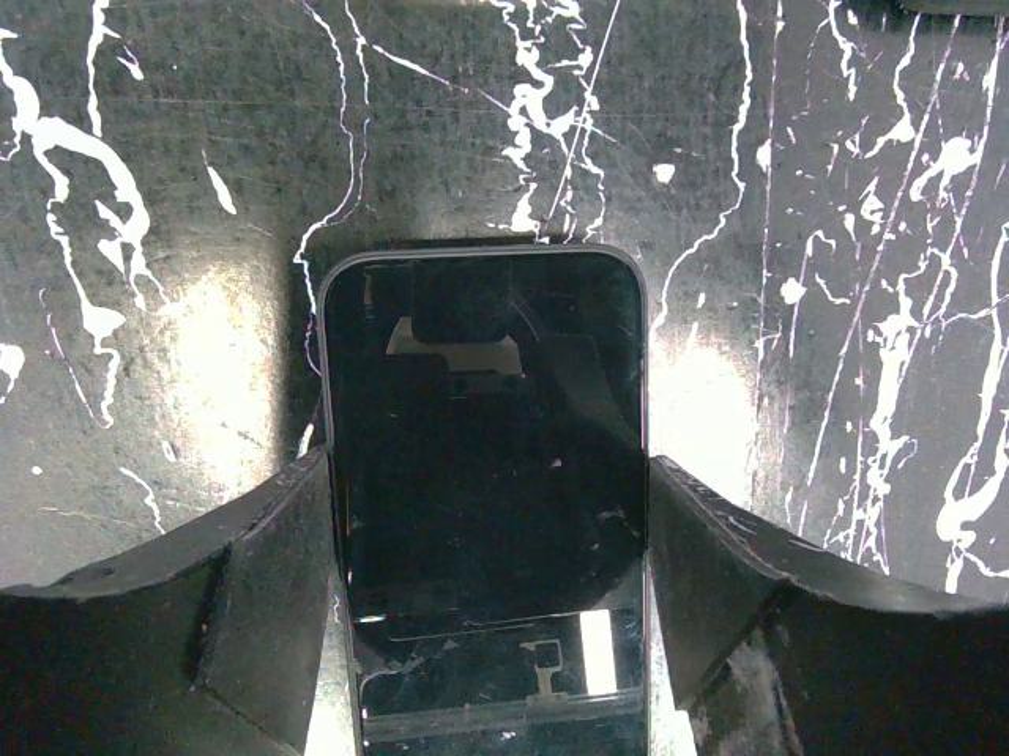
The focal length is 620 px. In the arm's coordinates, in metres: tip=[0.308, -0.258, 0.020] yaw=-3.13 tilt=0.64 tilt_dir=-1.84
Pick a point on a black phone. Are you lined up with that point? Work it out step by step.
Black phone: pixel (484, 369)
Spot straight below the gripper: (498, 463)
Error right in the image ~ -0.005 m
Error up in the image ~ 0.025 m
Image right, in the arm's axes = (cos(yaw), sin(yaw)) = (cos(-3.13), sin(-3.13)) = (-1.000, -0.012)
Image up, in the arm's axes = (-sin(yaw), cos(yaw)) = (0.012, -1.000)
Move = error right * image right + error up * image up = -0.005 * (-1.000, -0.012) + 0.025 * (0.012, -1.000) = (0.005, -0.025) m
Goal = tip + move = (0.308, -0.258) + (0.005, -0.025) = (0.313, -0.283) m
Length of the move = sqrt(0.005**2 + (-0.025)**2) = 0.025 m
Lined up (within 0.02 m)? 0.025 >= 0.02, so no
